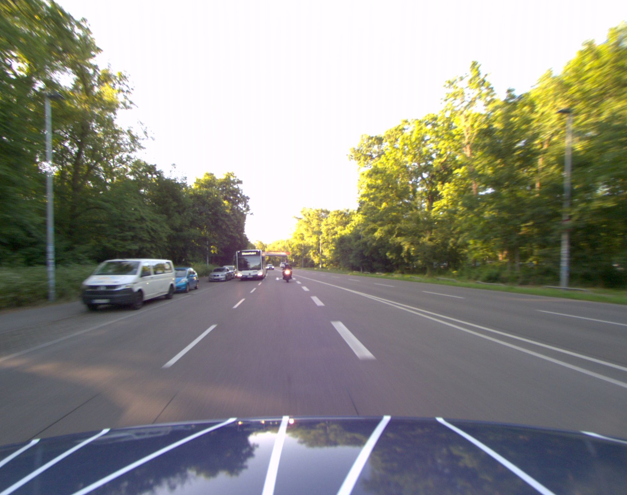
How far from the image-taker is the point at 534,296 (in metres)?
12.8

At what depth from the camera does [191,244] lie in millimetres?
30362

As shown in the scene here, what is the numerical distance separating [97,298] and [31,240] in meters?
7.49

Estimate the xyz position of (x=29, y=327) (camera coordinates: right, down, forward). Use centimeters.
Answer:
(-819, 230, 771)

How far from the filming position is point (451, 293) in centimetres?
1471

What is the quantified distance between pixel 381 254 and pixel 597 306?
31.2 m

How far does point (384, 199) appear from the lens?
112ft

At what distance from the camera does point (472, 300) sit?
12081mm

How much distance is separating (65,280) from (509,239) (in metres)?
25.3

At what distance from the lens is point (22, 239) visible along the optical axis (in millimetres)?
13746

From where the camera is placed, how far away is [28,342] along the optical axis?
635cm

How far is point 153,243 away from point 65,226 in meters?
5.53

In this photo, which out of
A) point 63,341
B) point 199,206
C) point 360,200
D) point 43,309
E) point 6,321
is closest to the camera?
point 63,341

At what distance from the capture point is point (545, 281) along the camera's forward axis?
58.7 ft

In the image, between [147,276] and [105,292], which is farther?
[147,276]

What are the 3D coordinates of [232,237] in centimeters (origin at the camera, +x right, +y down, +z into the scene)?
(-1423, -165, 5054)

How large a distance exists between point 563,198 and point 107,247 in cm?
2928

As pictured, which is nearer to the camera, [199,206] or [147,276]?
[147,276]

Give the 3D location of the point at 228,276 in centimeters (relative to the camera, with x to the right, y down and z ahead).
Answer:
(-865, 296, 2916)

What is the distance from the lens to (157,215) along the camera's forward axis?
23.5 meters

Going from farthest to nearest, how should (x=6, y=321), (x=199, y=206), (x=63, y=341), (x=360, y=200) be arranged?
(x=360, y=200), (x=199, y=206), (x=6, y=321), (x=63, y=341)

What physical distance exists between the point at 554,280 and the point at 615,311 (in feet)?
29.4

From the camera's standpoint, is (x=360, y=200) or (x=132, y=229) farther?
(x=360, y=200)
